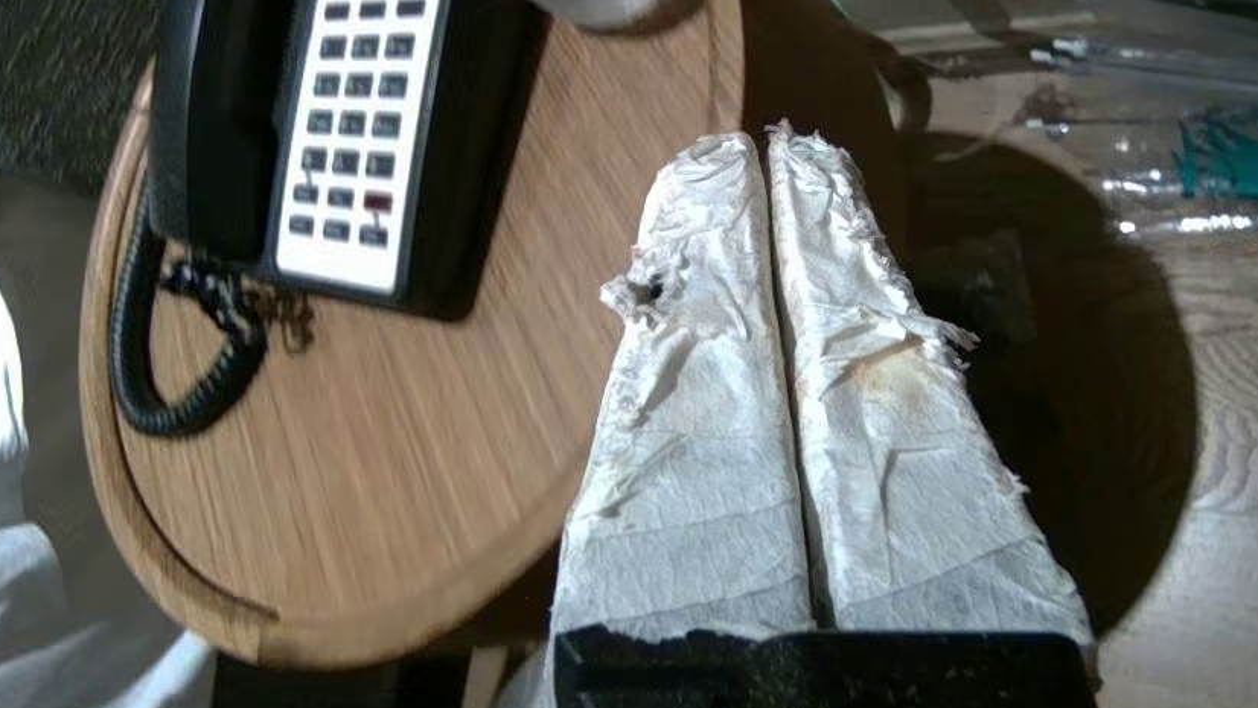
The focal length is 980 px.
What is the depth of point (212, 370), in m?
0.429
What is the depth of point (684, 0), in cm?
35.8
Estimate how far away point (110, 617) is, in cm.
70.6
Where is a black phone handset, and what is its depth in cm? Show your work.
Location: (337, 102)
Edges: (151, 107), (500, 194)
Size in the image = √((500 − 151)² + (194 − 107)²) = 360 px
Actual size ≈ 14.7 cm
Distance from the camera = focal length × actual size / size in the image = 980 × 14.7 / 360 = 40.0 cm
